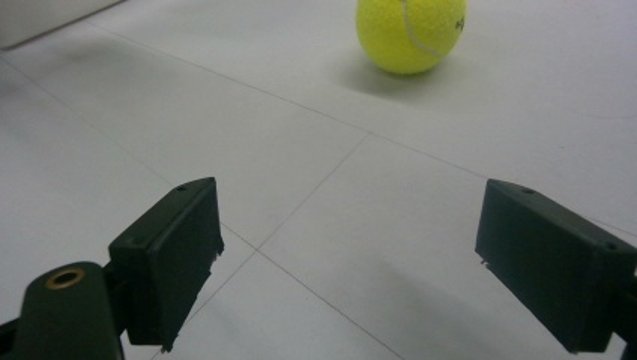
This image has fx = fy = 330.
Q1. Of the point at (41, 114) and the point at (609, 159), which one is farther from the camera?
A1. point at (41, 114)

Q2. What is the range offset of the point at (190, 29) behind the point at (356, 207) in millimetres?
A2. 169

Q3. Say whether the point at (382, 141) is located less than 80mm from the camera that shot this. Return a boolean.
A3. False

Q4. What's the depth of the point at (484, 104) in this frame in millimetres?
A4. 194

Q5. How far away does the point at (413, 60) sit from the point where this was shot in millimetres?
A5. 194

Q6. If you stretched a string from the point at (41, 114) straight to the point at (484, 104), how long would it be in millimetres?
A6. 320

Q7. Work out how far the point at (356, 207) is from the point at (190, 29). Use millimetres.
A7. 278

